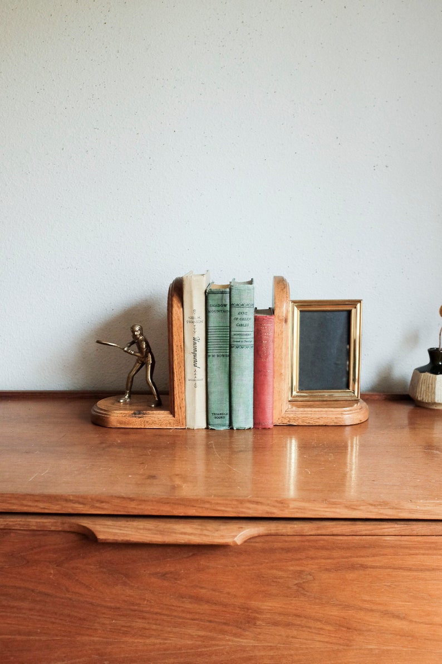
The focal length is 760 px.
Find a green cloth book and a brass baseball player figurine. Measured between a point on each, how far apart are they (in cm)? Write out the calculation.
Green cloth book: pixel (242, 353), depth ≈ 99.1 cm
Brass baseball player figurine: pixel (139, 362), depth ≈ 107.1 cm
Offset in the image plane ≈ 14.4 cm
Depth offset = 107.1 − 99.1 = 8.0 cm
Straight-line distance = √(offset in the image plane² + depth offset²) = √(14.4² + 8.0²) = 16.5 cm
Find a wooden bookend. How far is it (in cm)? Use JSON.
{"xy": [176, 383], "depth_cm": 100.3}
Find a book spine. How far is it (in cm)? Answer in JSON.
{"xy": [195, 349], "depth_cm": 99.8}
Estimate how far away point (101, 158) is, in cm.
113.4
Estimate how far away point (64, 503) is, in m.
0.816
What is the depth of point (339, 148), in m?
1.125
